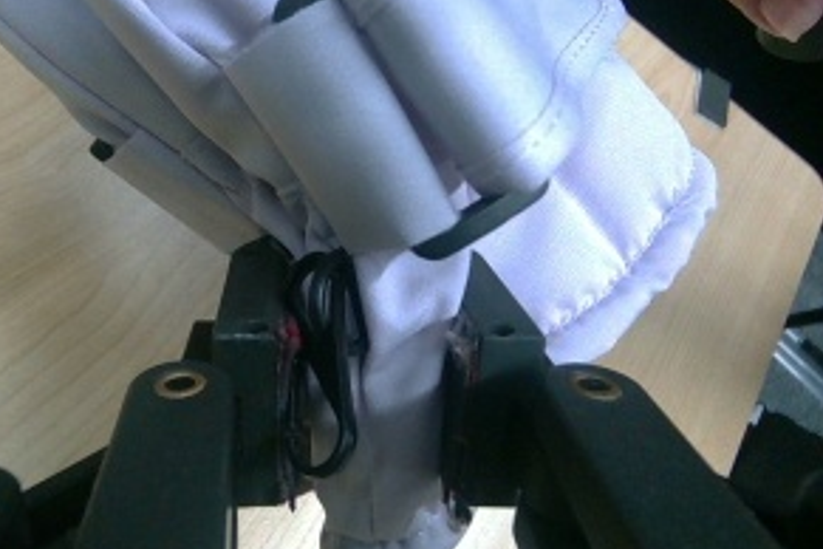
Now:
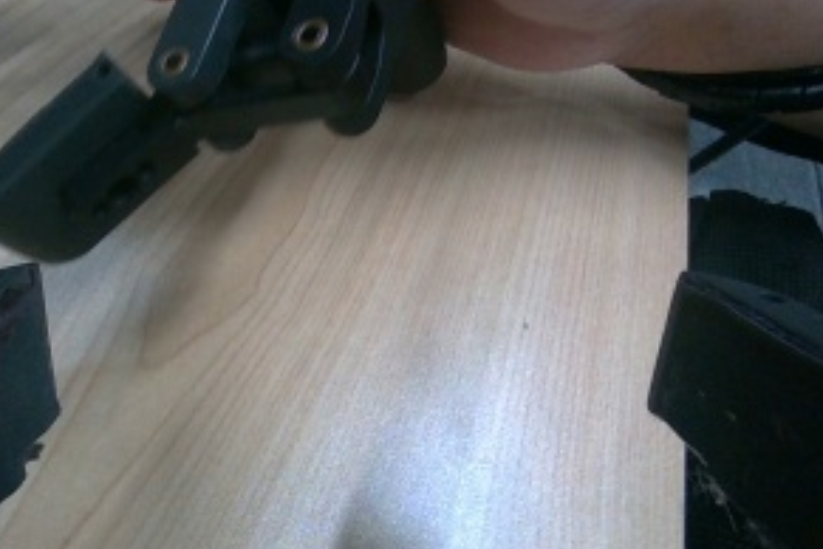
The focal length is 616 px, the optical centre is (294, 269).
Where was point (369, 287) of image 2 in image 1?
hidden
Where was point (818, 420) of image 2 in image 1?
on the gripper
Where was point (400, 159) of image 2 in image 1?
hidden
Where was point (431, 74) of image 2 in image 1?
hidden
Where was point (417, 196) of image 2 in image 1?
hidden
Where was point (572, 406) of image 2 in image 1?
out of view
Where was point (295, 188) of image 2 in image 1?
hidden
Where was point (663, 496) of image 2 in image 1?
out of view
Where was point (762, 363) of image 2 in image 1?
on the gripper
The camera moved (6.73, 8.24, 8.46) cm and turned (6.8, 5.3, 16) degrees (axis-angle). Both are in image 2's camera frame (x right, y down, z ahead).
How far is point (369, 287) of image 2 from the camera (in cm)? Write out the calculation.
Same point in image 1: hidden, so can't triangulate
Estimated depth ≈ 16.4 cm
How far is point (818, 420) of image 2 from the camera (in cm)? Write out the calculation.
Same point in image 1: it moves with the camera, so can't triangulate
Estimated depth ≈ 6.5 cm
